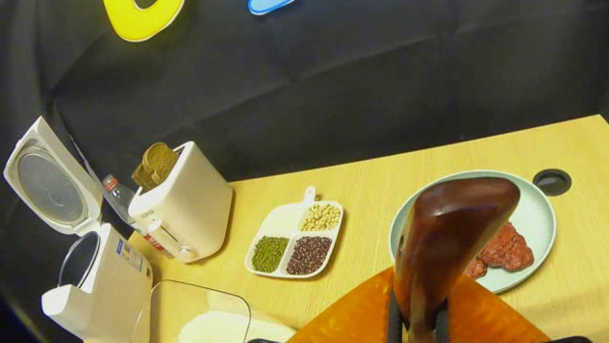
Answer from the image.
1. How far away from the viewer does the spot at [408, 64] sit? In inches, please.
Somewhere near 20.1 in.
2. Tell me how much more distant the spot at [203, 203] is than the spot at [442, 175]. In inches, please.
My estimate is 5.1 in.
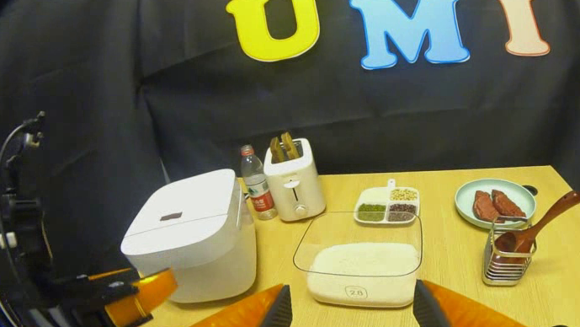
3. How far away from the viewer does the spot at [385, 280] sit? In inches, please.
Somewhere near 13.5 in.
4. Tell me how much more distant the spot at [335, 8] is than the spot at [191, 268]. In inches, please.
My estimate is 12.0 in.
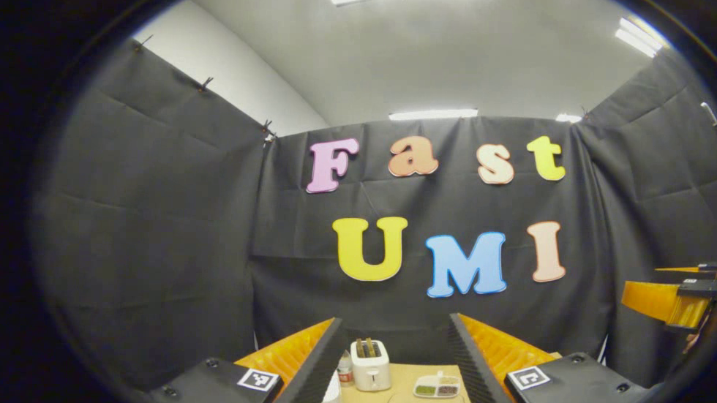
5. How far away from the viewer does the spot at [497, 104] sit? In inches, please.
Somewhere near 103.5 in.
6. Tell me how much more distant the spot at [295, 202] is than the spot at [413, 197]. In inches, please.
My estimate is 8.1 in.
